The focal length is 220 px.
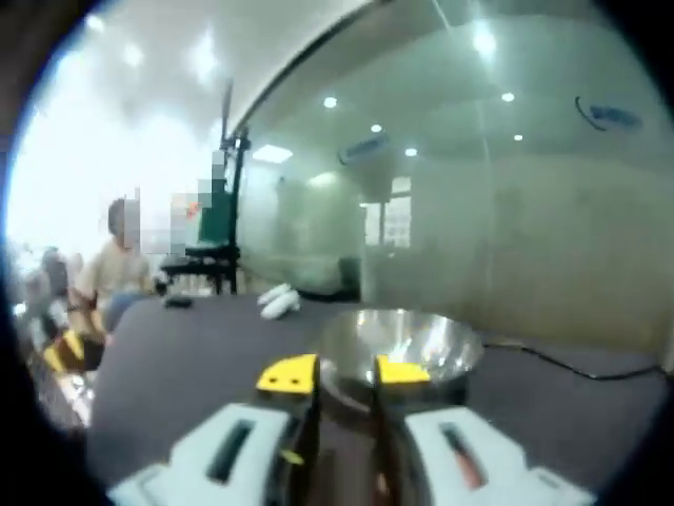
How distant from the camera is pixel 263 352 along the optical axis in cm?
34.1

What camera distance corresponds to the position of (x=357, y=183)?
0.73 meters

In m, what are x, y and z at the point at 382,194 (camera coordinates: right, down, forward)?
(0.110, -0.188, 0.655)

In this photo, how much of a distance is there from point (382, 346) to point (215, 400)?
0.24 metres

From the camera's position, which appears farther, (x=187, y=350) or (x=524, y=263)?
(x=524, y=263)

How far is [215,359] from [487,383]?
1.389 feet

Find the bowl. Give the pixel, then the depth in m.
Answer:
[404, 344], 0.285 m

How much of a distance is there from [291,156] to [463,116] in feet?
2.93

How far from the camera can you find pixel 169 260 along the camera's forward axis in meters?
1.49

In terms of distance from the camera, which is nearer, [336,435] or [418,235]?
[336,435]

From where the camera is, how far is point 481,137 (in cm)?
41.0

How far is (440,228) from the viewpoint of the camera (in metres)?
0.52

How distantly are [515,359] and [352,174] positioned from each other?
72.6 cm

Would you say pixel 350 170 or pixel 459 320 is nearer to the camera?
pixel 459 320

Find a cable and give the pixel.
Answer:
(565, 366)

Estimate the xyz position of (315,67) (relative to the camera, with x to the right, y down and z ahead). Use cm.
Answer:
(-18.7, -111.0, 94.8)

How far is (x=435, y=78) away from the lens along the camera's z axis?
0.47m

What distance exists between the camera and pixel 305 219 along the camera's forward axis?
38.09 inches

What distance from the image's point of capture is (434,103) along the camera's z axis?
19.20 inches
